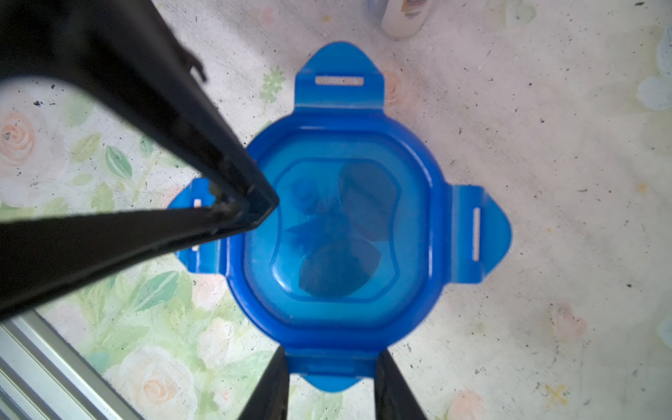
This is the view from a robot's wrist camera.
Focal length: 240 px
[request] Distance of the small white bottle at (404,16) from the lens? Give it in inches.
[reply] 8.9 inches
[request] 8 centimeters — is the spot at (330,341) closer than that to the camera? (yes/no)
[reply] no
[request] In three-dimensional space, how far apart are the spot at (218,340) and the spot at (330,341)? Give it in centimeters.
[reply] 17.6 centimeters
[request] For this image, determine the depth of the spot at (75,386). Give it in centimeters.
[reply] 22.6 centimeters
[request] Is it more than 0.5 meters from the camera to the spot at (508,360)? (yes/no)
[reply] no
